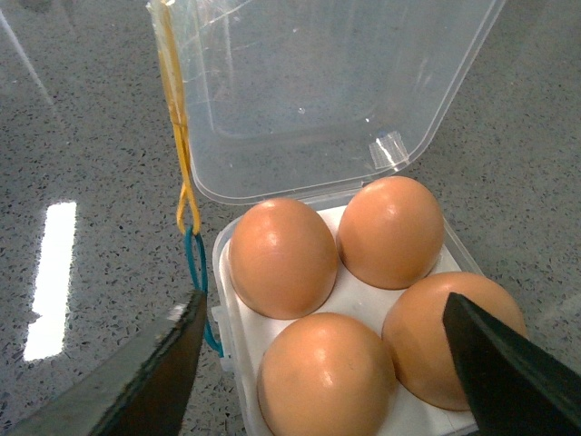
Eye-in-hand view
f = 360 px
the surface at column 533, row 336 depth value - 17 centimetres
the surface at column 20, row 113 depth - 26 centimetres
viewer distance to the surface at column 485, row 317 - 9 centimetres
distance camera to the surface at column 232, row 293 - 14 centimetres
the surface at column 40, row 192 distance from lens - 21 centimetres
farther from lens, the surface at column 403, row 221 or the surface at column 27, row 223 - The surface at column 27, row 223
